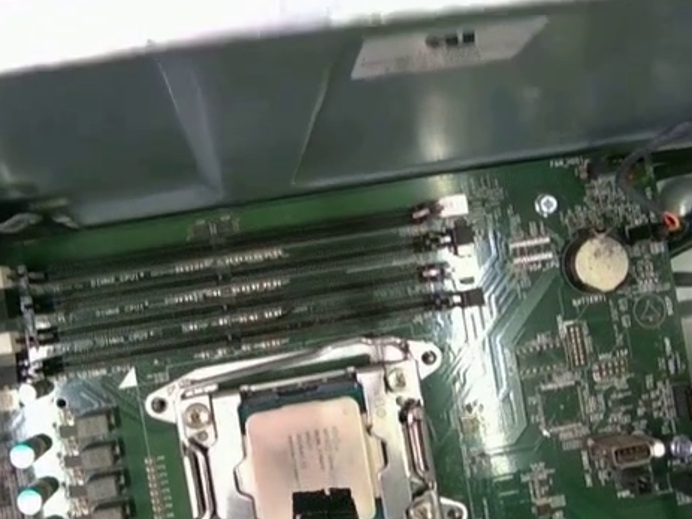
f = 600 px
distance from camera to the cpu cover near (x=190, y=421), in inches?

7.4 in.

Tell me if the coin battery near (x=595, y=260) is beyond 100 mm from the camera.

Yes.

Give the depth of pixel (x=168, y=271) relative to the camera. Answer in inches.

7.7 in.

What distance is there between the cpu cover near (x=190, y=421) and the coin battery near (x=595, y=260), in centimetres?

15.0 cm.

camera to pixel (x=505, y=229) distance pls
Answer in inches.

8.6 in.

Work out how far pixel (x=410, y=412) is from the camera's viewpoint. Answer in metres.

0.202 m.

